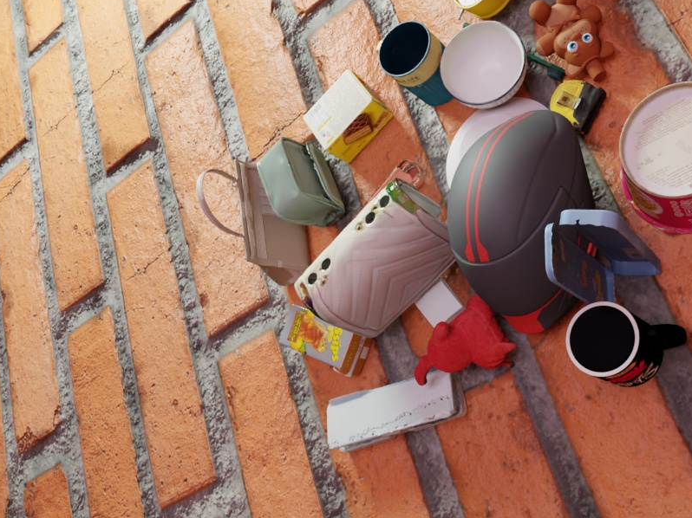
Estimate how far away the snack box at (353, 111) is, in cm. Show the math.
Endpoints: (373, 93), (322, 147)
Real size: about 11.3 cm
Apparent size = sqrt((373 - 322)^2 + (147 - 93)^2) = 74 px
Focal length: about 800 px
Depth = focal length * real size / apparent size = 800 * 11.3 / 74 = 122.2 cm
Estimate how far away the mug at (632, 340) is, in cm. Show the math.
Endpoints: (580, 309), (682, 345)
Real size: about 12.1 cm
Apparent size = sqrt((682 - 580)^2 + (345 - 309)^2) = 108 px
Depth = focal length * real size / apparent size = 800 * 12.1 / 108 = 89.6 cm
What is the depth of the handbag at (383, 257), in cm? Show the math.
Endpoints: (437, 204), (327, 322)
Real size: about 21.0 cm
Apparent size = sqrt((437 - 327)^2 + (322 - 204)^2) = 161 px
Depth = focal length * real size / apparent size = 800 * 21.0 / 161 = 104.3 cm
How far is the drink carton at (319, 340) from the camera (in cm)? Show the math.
Endpoints: (284, 320), (366, 358)
Real size: about 12.8 cm
Apparent size = sqrt((366 - 284)^2 + (358 - 320)^2) = 90 px
Depth = focal length * real size / apparent size = 800 * 12.8 / 90 = 113.8 cm
